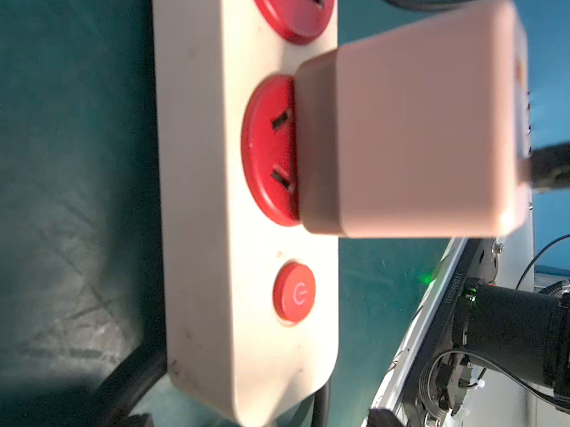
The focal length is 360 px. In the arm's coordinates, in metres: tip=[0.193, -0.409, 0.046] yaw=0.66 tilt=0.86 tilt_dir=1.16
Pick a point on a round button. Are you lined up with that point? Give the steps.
Round button: pixel (293, 292)
Spot straight below the gripper: (262, 410)
Offset right in the image ≈ 0.007 m
Offset up in the image ≈ 0.030 m
Image right, in the arm's axes = (cos(yaw), sin(yaw)) = (cos(0.66), sin(0.66)) = (0.790, 0.613)
Image up, in the arm's axes = (-sin(yaw), cos(yaw)) = (-0.613, 0.790)
Move = offset right × image right + offset up × image up = 0.007 × (0.790, 0.613) + 0.030 × (-0.613, 0.790) = (-0.013, 0.028) m
Goal = tip + move = (0.193, -0.409) + (-0.013, 0.028) = (0.180, -0.381) m
Distance to move = √((-0.013)² + 0.028²) = 0.031 m
Lined up (within 0.02 m)? 0.031 ≥ 0.02, so no
